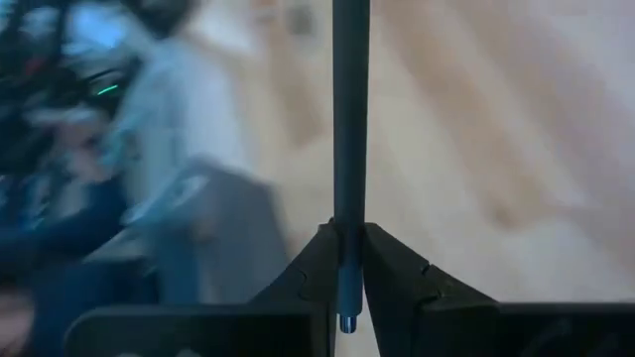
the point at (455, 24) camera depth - 242 millimetres
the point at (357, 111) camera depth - 89 millimetres
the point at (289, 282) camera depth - 66 millimetres
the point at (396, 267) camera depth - 74 millimetres
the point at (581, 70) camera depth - 183 millimetres
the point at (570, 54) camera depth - 188 millimetres
